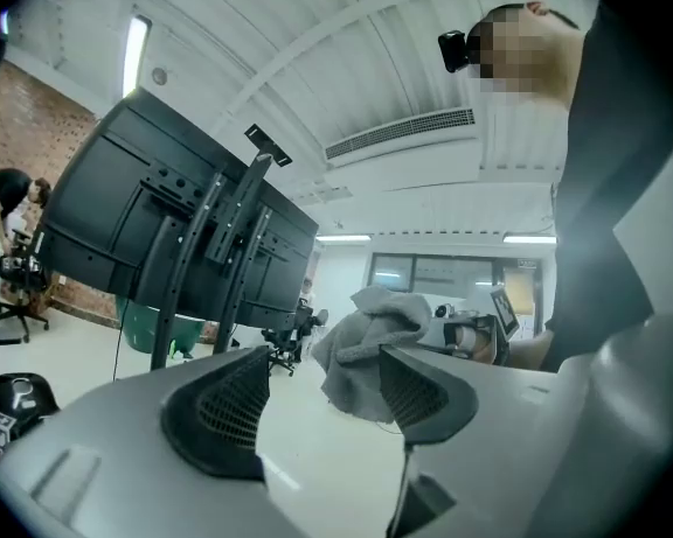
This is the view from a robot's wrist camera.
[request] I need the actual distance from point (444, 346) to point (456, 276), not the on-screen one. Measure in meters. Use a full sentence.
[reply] The distance of point (444, 346) from point (456, 276) is about 3.907 meters.
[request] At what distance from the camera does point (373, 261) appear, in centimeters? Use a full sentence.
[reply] From the viewpoint of this photo, point (373, 261) is 425.7 centimeters away.
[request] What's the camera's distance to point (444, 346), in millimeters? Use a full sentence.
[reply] In camera coordinates, point (444, 346) has a depth of 144 millimeters.
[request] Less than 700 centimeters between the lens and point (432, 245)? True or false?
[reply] True
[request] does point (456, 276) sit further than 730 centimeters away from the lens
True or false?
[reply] False
